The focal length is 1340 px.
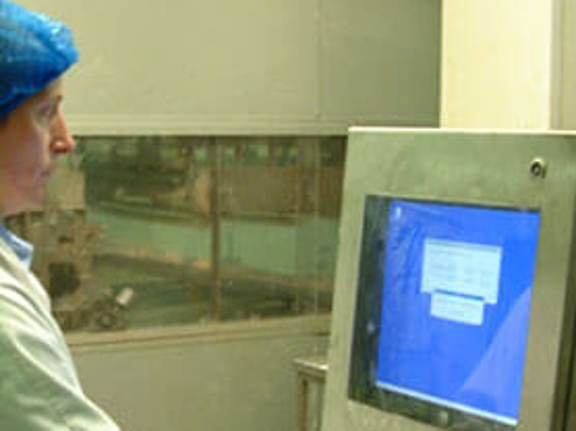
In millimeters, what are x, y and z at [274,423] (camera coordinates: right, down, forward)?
(-43, 680, 4354)

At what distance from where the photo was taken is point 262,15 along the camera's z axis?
4.26 meters

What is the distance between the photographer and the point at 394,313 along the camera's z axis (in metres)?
1.79

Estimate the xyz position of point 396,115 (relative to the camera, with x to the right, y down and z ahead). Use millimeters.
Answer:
(365, -337, 4596)

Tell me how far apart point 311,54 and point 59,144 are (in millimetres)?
2891

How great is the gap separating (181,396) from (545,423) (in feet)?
9.00

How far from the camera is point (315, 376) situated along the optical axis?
338 cm

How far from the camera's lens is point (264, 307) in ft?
14.4

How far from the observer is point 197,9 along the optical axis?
4140 millimetres

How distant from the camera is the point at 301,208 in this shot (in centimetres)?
446

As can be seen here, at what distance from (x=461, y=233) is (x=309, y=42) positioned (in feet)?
9.00

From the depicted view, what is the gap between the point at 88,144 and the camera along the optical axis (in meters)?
4.04

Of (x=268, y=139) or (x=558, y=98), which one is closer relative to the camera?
(x=558, y=98)

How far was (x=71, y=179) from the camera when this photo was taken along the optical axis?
4007 millimetres

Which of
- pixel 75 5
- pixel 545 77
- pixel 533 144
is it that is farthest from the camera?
pixel 75 5

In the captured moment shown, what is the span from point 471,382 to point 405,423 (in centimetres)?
14

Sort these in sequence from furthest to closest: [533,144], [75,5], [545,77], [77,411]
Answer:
1. [75,5]
2. [545,77]
3. [533,144]
4. [77,411]

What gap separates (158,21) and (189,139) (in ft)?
1.23

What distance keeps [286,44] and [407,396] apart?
8.81 ft

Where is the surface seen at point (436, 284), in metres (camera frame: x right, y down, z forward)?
(0.19, 0.09, 1.72)

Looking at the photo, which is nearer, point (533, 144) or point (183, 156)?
point (533, 144)

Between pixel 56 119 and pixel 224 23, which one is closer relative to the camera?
pixel 56 119

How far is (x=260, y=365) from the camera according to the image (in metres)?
4.33
